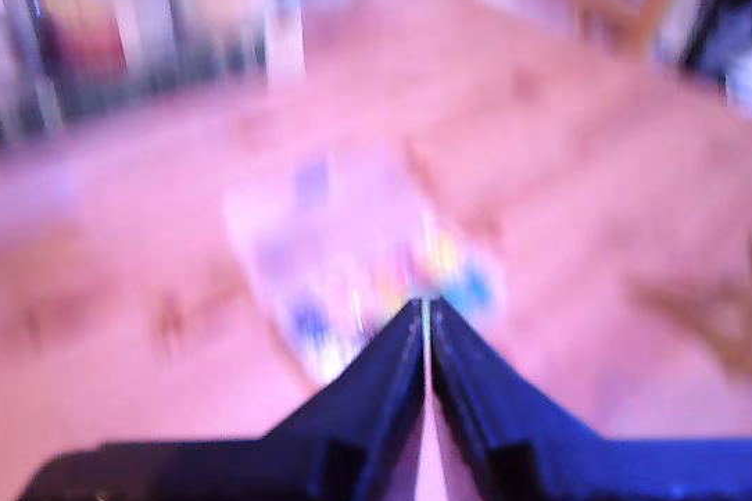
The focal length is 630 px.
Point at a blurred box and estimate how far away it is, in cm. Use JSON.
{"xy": [355, 258], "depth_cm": 41.2}
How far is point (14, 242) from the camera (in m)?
0.40
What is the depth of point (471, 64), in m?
0.65
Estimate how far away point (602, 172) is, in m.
0.52
